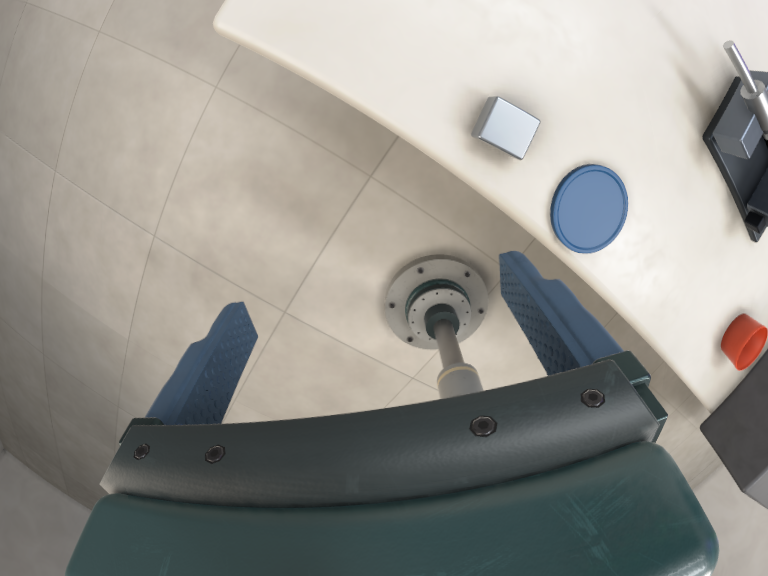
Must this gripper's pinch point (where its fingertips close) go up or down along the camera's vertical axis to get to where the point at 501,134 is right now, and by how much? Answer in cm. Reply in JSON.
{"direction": "up", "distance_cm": 14.3}

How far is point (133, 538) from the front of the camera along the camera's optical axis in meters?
0.041

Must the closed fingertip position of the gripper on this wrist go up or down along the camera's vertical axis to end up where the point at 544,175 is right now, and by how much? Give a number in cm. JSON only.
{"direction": "up", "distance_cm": 12.2}

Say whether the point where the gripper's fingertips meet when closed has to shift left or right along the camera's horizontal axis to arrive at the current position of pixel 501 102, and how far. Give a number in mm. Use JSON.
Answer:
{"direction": "right", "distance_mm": 110}

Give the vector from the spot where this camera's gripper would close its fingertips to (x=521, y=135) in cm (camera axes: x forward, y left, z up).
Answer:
(14.4, -13.2, 14.4)

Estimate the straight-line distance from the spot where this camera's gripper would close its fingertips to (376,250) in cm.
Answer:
109.1

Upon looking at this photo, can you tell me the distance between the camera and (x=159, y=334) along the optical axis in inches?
54.69

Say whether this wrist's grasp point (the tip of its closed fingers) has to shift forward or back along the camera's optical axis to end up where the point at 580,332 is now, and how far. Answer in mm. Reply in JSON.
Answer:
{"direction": "back", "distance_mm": 64}

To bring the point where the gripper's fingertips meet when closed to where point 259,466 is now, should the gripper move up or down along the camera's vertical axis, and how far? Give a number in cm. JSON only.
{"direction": "down", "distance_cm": 2.8}

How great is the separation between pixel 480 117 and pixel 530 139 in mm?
51

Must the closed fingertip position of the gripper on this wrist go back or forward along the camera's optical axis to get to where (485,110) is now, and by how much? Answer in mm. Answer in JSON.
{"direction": "forward", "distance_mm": 146}

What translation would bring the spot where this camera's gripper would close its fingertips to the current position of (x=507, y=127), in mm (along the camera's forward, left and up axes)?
(140, -117, 149)

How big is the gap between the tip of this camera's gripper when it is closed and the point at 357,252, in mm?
1096

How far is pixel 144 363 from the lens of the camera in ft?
4.820

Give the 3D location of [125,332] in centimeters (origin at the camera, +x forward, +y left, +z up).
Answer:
(138.5, 120.6, -20.8)

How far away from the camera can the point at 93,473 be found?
6.766 ft

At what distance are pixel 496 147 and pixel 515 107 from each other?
0.139 feet

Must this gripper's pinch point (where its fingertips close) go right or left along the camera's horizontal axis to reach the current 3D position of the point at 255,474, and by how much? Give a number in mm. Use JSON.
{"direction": "left", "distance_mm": 17}

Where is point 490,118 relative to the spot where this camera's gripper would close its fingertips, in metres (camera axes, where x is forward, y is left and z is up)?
(0.137, -0.100, 0.155)

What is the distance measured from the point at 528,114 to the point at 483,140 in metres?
0.051
